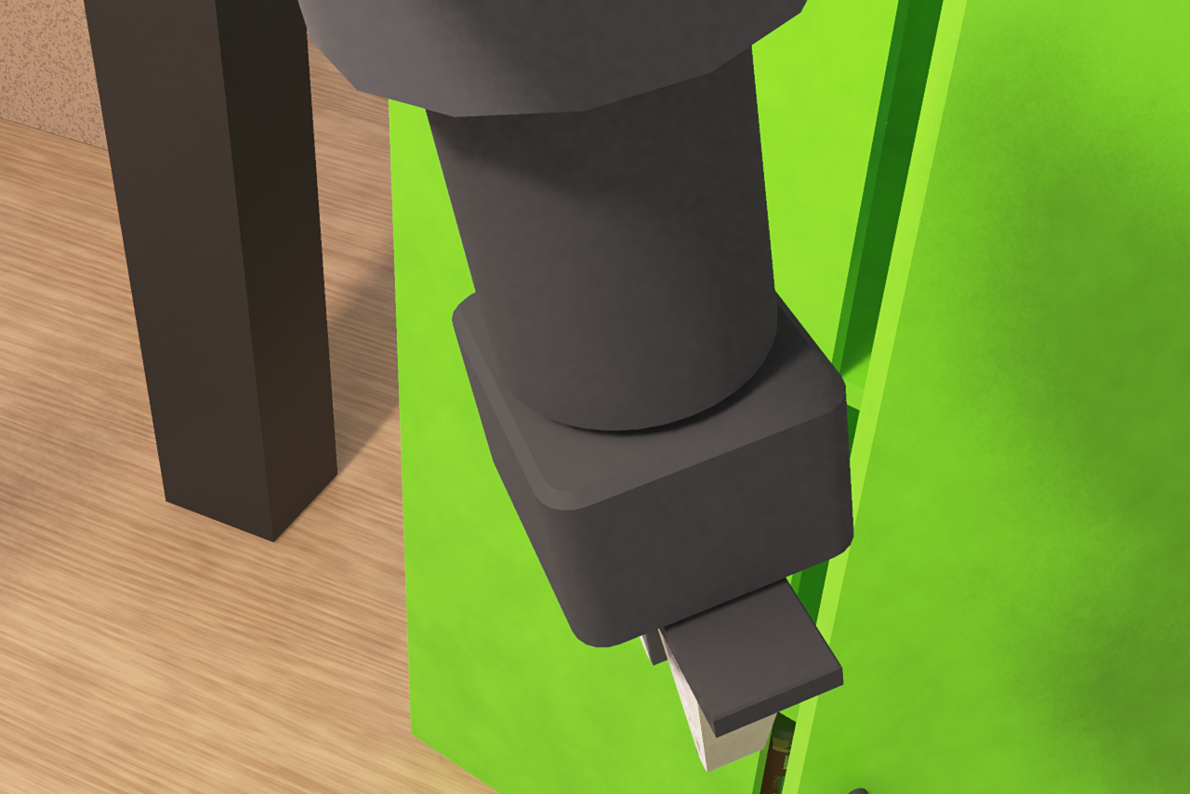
the spot at (698, 362)/the spot at (294, 337) farther from lens - The spot at (294, 337).
the spot at (1072, 487) depth beyond the spot at (481, 254) - 35 centimeters.
measured depth of the spot at (746, 746) - 31 centimeters.
the spot at (720, 252) distance to camera - 22 centimeters.
